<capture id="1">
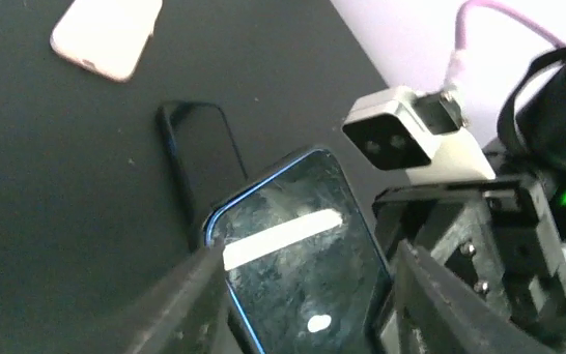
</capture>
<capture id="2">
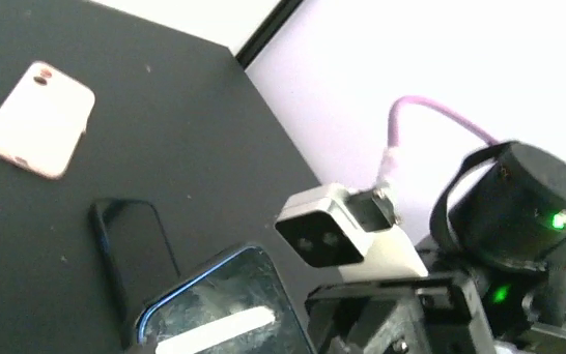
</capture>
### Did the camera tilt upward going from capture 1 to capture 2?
Yes.

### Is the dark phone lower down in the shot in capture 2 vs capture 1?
Yes.

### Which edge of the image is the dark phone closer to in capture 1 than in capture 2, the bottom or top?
Top.

